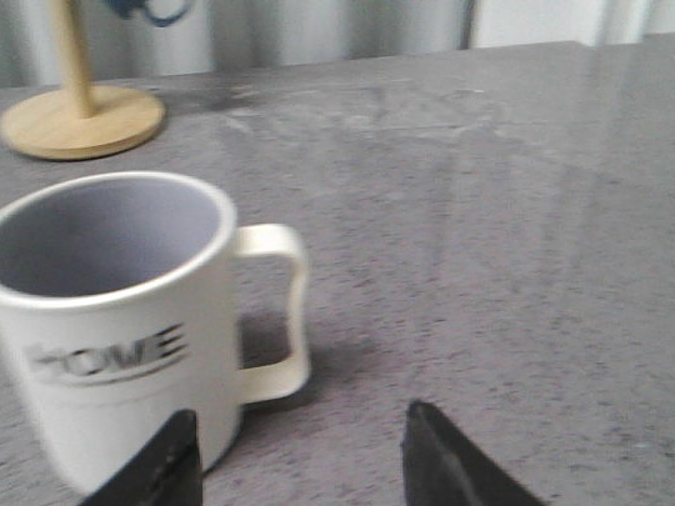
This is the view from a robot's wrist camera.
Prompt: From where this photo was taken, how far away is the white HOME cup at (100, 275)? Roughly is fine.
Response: 10 in or so.

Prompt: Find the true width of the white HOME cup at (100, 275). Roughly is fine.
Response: The white HOME cup at (100, 275): about 4 in.

